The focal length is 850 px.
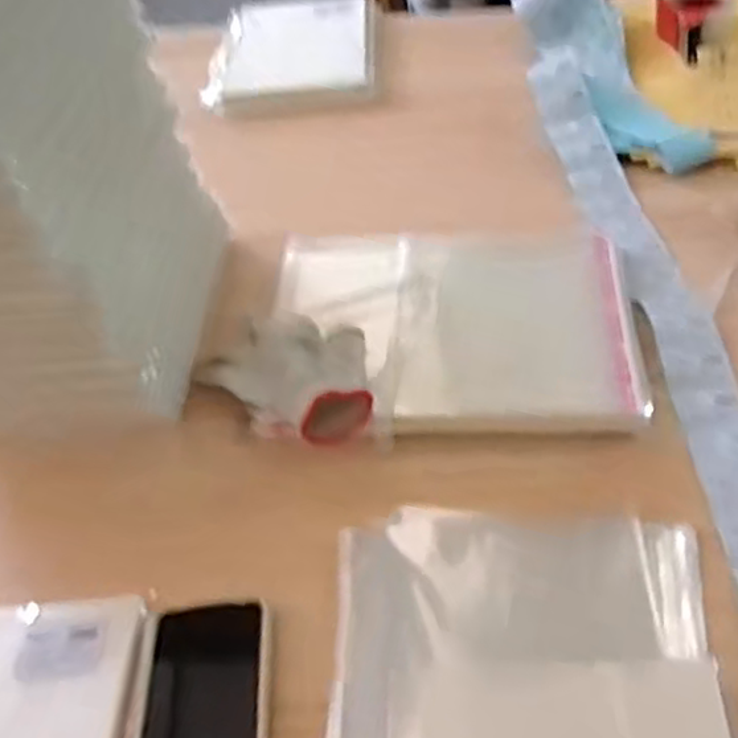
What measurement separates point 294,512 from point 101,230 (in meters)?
0.26

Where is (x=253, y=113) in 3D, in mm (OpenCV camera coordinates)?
(-143, -326, 1077)

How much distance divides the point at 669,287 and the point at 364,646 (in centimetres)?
43.3

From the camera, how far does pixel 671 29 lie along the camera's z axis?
3.478ft

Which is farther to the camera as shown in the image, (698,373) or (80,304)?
(698,373)

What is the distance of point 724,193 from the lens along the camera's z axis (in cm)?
87.7

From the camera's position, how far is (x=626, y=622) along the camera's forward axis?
1.859 feet

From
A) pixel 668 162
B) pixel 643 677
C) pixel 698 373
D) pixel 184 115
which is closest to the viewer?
pixel 643 677

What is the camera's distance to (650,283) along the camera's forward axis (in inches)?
30.61

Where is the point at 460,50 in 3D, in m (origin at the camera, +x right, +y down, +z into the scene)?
(0.135, -0.459, 1.196)

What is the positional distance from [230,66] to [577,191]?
54.2 cm

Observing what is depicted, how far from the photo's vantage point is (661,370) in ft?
2.34

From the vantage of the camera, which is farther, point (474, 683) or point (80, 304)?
point (80, 304)

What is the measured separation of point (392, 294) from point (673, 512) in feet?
1.04

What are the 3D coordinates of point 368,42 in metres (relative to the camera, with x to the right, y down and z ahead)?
(0.002, -0.463, 1.185)

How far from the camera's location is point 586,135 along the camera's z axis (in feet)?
3.07

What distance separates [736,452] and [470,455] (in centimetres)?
20.8

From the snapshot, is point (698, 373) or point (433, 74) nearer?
point (698, 373)

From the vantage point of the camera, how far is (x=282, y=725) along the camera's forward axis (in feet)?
1.82

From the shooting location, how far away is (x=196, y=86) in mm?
1158

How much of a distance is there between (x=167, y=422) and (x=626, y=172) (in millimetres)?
557

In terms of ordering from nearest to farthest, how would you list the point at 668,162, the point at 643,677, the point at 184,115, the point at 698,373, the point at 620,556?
1. the point at 643,677
2. the point at 620,556
3. the point at 698,373
4. the point at 668,162
5. the point at 184,115

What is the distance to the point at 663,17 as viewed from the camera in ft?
3.54
